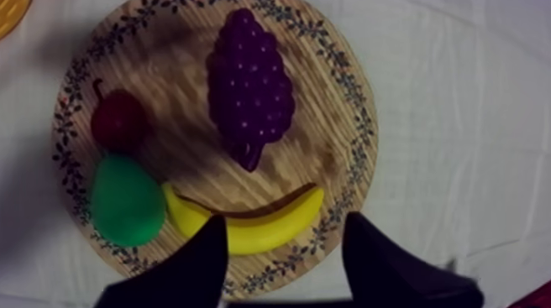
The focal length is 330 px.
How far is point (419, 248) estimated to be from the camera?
1.296ft

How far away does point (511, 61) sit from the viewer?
16.08 inches

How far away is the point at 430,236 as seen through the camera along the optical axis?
397mm

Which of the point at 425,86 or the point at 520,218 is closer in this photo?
the point at 425,86

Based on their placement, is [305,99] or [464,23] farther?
[464,23]

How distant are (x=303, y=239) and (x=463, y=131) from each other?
10.33 inches

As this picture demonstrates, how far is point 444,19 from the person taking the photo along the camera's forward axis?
1.172ft

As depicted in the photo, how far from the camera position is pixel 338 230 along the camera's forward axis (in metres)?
0.341

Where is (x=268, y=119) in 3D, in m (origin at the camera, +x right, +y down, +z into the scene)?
(-0.006, -0.028, 0.263)

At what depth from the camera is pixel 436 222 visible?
0.397 meters

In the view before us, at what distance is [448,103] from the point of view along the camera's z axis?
375 mm

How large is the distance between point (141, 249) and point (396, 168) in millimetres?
292

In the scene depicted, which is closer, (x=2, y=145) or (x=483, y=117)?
(x=2, y=145)

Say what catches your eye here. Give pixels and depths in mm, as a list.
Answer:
- grapes (248, 84): 255 mm
- board (352, 156): 334 mm

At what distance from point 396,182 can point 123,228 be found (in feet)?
0.970

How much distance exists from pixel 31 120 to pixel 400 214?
1.390 feet

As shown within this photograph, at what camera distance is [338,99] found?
0.321m

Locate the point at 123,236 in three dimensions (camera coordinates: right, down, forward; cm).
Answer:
(-12.1, 6.5, 23.3)
